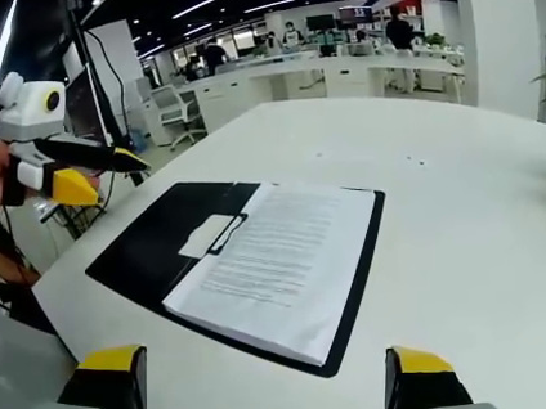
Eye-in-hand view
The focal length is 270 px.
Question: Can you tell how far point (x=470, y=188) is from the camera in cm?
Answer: Roughly 39.9 centimetres.

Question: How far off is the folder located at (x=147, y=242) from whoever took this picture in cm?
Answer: Close to 46.0 centimetres.

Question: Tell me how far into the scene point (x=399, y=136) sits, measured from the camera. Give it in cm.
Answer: It's 62.3 centimetres away.

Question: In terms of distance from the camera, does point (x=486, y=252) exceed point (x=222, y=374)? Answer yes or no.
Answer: Yes.

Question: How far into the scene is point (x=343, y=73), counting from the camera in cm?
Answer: Point (x=343, y=73) sits about 216.7 centimetres away.

